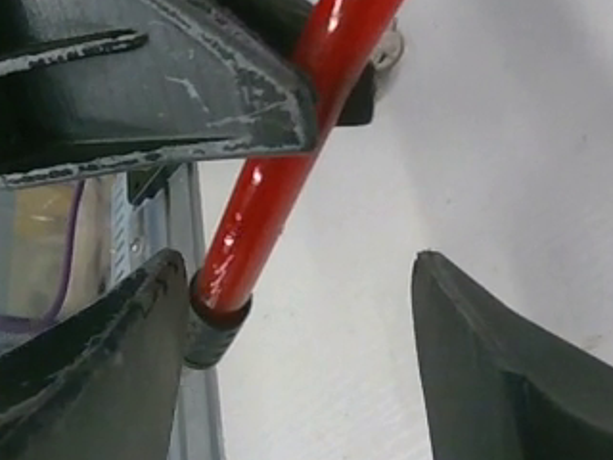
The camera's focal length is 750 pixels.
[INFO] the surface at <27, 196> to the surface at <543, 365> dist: 93.1 cm
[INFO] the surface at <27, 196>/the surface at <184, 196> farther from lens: The surface at <27, 196>
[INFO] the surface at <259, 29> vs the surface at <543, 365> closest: The surface at <543, 365>
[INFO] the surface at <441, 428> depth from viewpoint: 11.8 cm
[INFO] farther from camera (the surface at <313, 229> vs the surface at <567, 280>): The surface at <313, 229>
